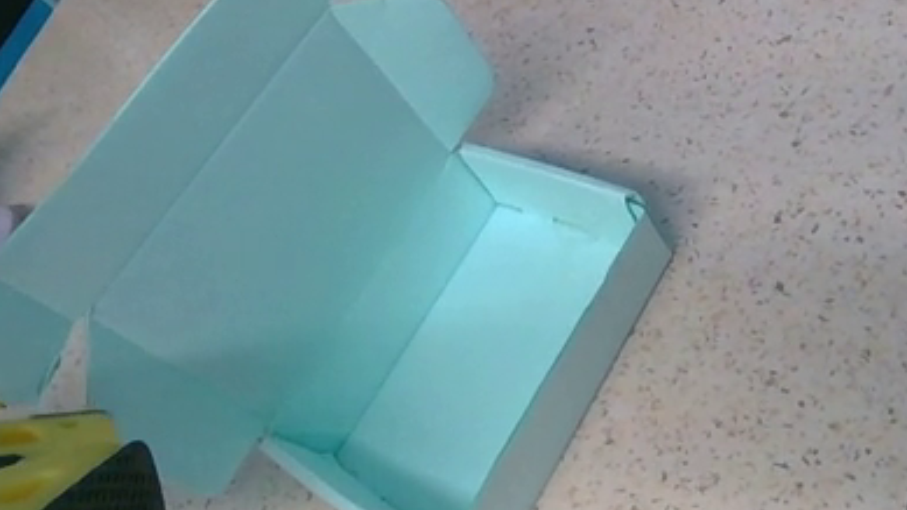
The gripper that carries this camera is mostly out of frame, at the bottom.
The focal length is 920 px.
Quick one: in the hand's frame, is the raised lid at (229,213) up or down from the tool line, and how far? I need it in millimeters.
Shift 91mm down.
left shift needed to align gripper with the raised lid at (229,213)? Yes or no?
Yes.
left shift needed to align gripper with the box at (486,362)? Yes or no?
Yes.
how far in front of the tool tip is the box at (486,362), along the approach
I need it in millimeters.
That'd be 242mm.
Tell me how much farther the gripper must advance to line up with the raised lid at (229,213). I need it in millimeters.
Still 210mm.
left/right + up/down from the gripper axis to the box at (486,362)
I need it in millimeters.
The gripper should go 18mm left and 182mm down.
